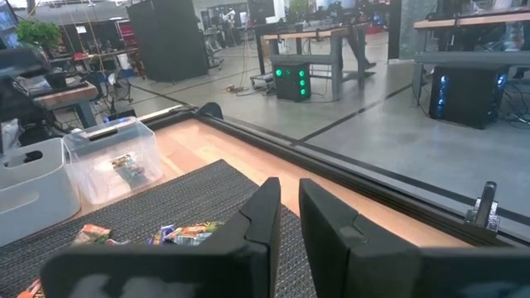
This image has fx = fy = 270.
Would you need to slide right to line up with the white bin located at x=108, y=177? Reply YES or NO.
NO
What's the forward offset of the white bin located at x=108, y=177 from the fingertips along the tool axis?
28.7 cm.
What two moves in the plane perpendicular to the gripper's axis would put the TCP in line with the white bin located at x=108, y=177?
Left by 26.4 cm / down by 13.8 cm.
